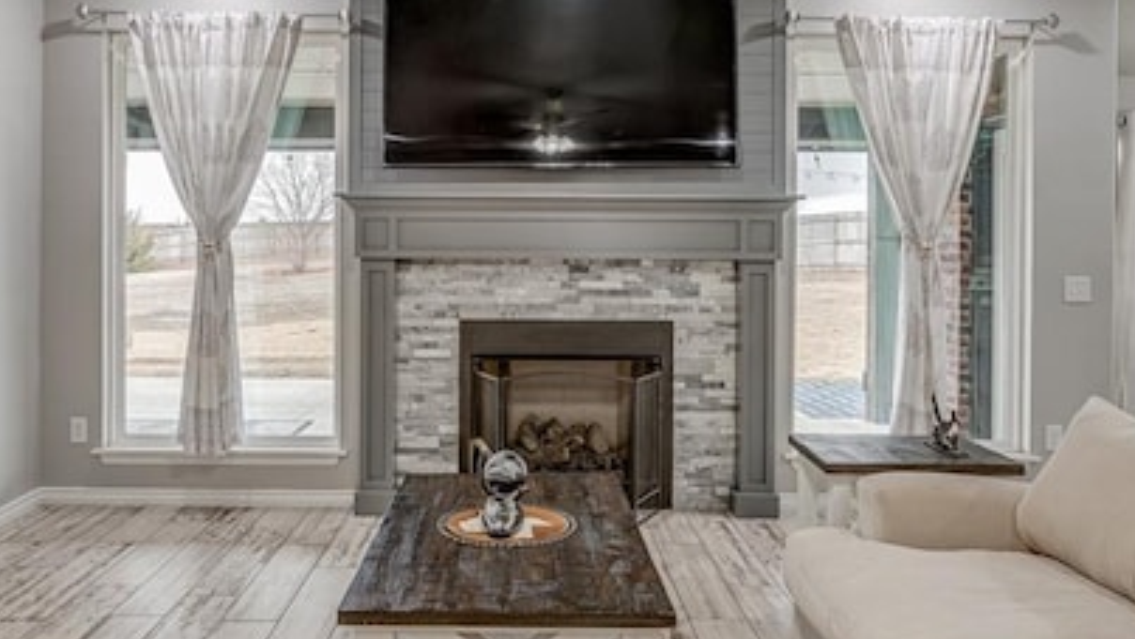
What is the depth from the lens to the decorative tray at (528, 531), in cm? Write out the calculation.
Edges: (439, 529), (575, 524)
Physical span across the line of sight ~ 38.6 cm
Span in the image = sqrt((575 - 439)**2 + (529 - 524)**2) = 136 px
Focal length ~ 960 px
Distance from the camera = focal length * physical span / span in the image = 960 * 38.6 / 136 = 272.5 cm
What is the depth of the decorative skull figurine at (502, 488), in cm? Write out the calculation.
Edges: (504, 448), (505, 538)
Physical span across the line of sight ~ 25.3 cm
Span in the image = sqrt((505 - 504)**2 + (538 - 448)**2) = 90 px
Distance from the camera = focal length * physical span / span in the image = 960 * 25.3 / 90 = 269.9 cm
